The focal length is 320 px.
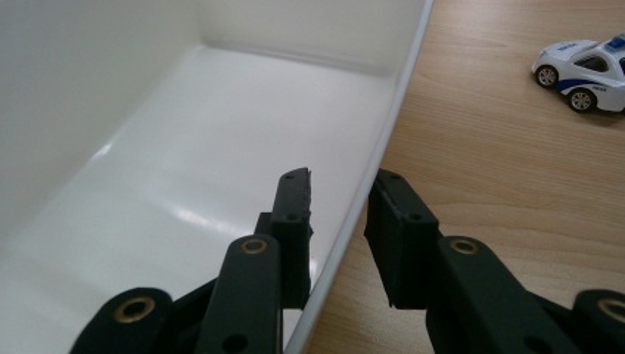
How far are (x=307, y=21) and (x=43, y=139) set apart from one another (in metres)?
0.192

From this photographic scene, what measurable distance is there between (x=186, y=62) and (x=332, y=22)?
12.7cm

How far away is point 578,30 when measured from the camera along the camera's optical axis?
25.5 cm

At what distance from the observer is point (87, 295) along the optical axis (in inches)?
6.63

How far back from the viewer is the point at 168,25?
0.250 metres

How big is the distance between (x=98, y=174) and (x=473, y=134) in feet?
0.814

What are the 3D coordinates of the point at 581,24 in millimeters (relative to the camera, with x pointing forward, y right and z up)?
(258, 219, 123)

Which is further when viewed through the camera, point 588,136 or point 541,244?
point 588,136

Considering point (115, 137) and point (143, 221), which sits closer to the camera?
point (143, 221)

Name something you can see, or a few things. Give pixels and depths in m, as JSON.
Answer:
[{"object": "toy car", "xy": [585, 65], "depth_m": 0.197}]

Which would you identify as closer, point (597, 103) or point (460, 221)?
point (460, 221)

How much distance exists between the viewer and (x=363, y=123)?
0.742 ft

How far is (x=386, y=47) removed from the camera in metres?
0.235

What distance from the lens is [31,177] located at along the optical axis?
7.48 inches

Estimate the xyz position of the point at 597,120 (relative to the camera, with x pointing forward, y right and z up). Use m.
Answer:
(0.203, 0.182, 0.036)

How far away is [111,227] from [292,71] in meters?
0.170

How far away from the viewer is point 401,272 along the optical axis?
7.7 centimetres

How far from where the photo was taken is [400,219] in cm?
7.5
